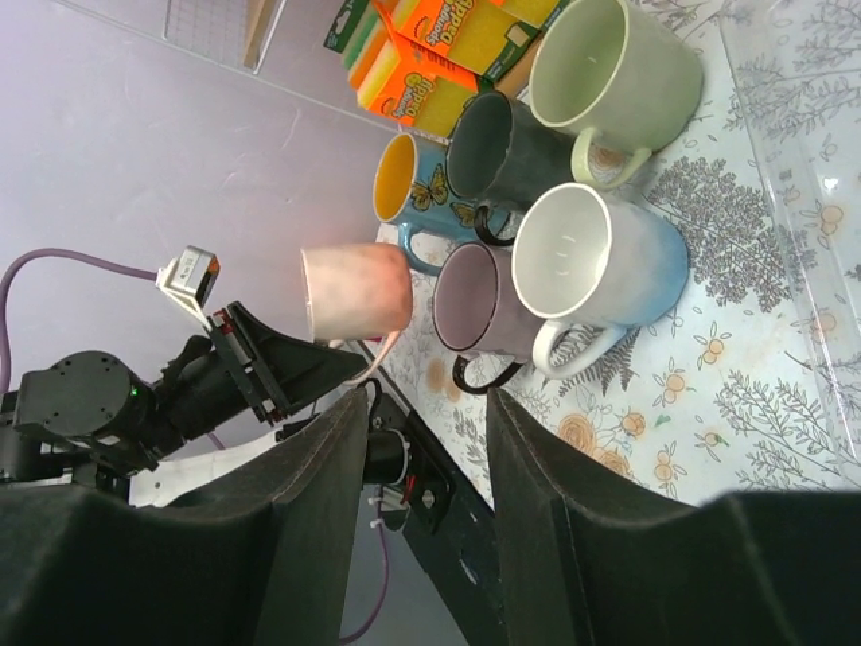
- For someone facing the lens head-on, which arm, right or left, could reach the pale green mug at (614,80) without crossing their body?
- left
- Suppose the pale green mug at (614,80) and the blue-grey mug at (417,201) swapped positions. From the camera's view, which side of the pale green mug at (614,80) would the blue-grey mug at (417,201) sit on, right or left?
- right
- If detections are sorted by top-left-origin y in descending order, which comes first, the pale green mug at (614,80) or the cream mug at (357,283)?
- the cream mug
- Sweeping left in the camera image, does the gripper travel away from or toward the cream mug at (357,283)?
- toward
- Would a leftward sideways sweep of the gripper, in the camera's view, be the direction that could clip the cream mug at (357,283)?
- yes
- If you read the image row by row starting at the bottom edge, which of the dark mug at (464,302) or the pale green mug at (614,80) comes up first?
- the dark mug
